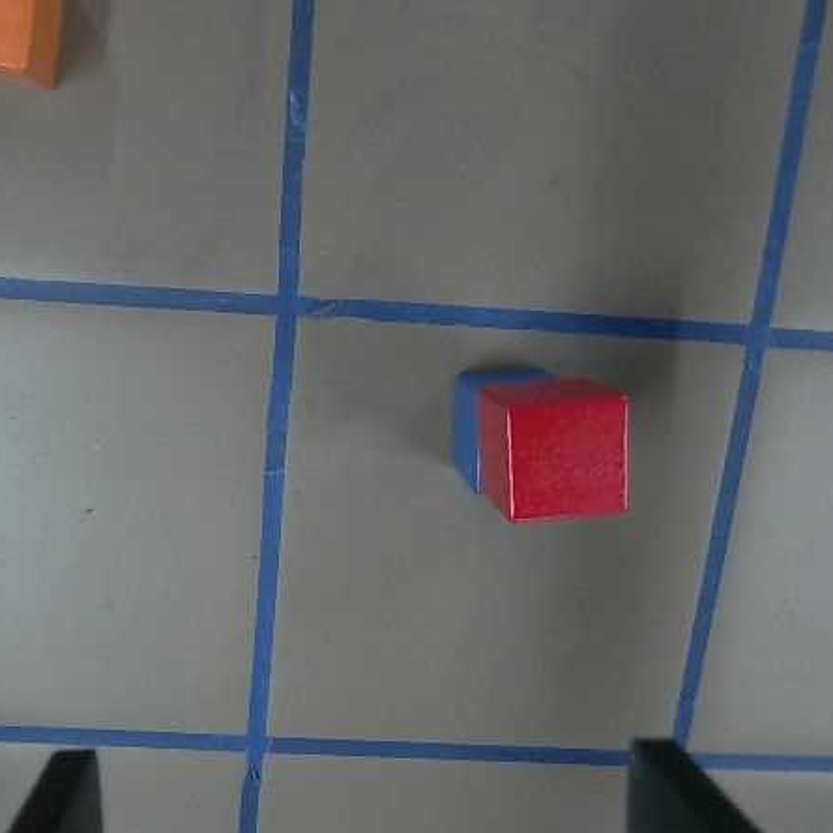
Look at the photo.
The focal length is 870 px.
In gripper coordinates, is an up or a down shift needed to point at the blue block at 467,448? up
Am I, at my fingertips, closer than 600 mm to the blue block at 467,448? yes
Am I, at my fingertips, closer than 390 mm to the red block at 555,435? yes
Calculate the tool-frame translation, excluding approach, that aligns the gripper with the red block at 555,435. right by 91 mm, up by 47 mm
